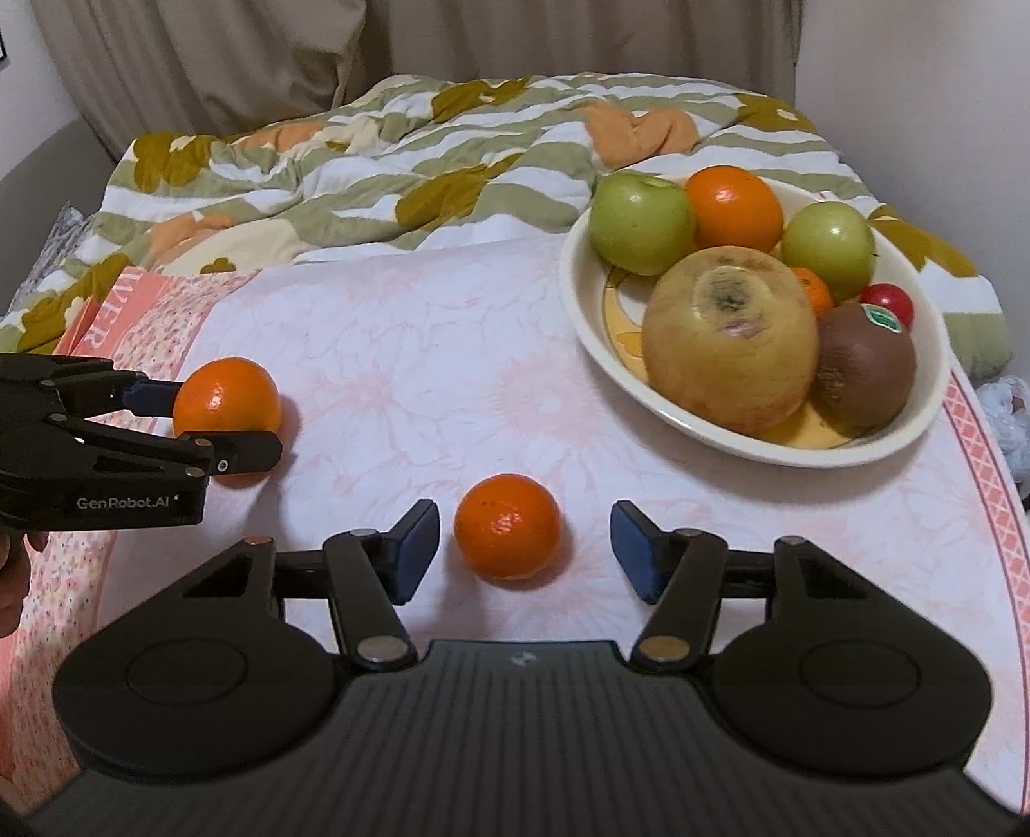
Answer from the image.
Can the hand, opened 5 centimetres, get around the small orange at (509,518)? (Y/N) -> Y
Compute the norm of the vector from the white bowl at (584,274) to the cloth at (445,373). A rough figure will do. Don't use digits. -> Eight centimetres
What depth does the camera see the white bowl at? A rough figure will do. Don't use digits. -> Twenty-two centimetres
